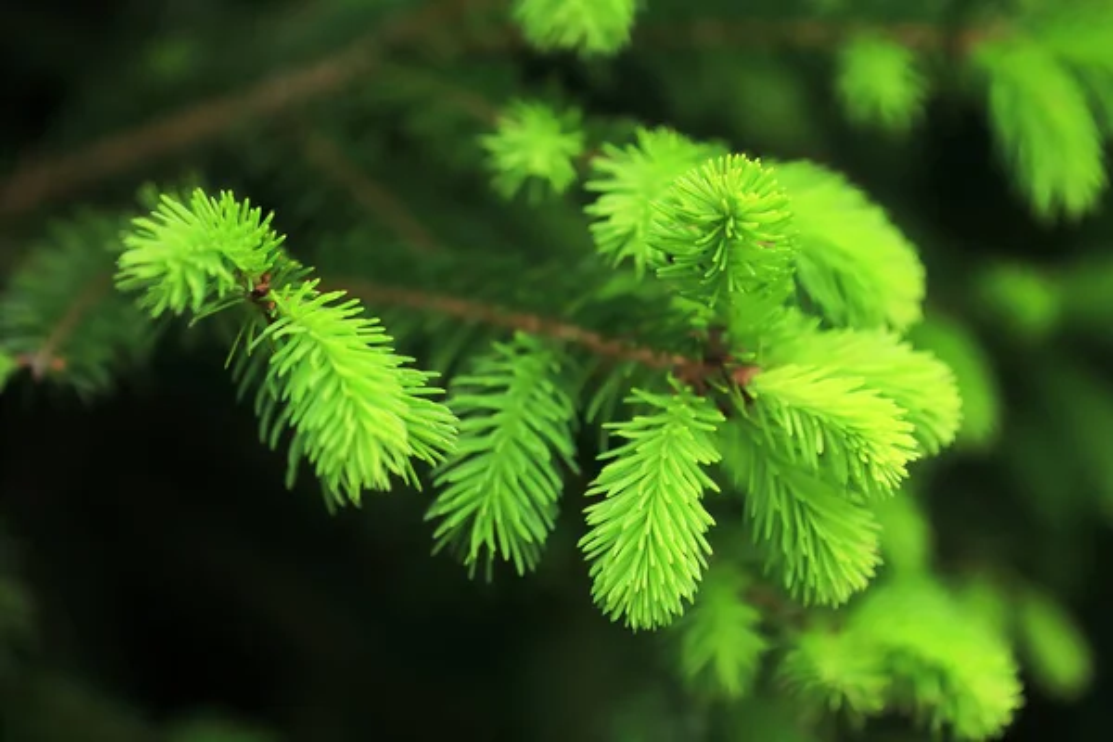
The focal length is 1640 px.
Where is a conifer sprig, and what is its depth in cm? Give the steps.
Position in the image: (295, 342)
Edge pixels: (154, 212), (418, 483)
Size in the image = sqrt((418 - 154)**2 + (483 - 212)**2) = 378 px
True size ~ 7.0 cm
Depth = focal length * true size / size in the image = 1640 * 7.0 / 378 = 30.4 cm
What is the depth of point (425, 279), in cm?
38.9
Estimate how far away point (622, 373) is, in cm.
35.7
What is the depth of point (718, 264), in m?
0.315
